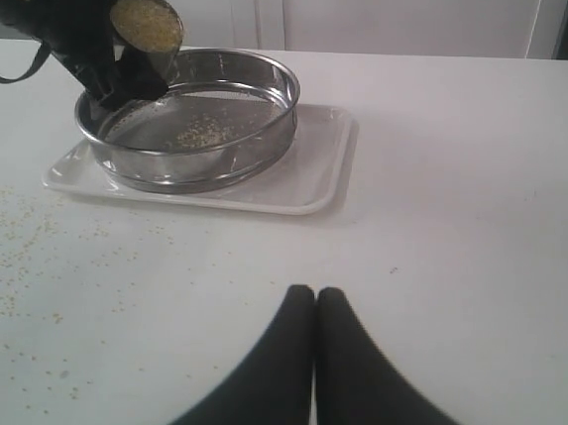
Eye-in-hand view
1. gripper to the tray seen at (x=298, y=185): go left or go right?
left
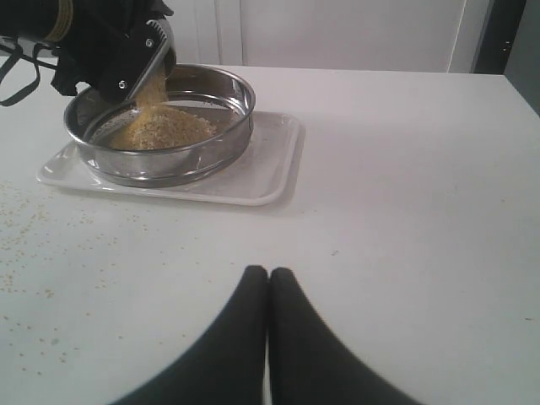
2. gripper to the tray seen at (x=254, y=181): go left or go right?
left
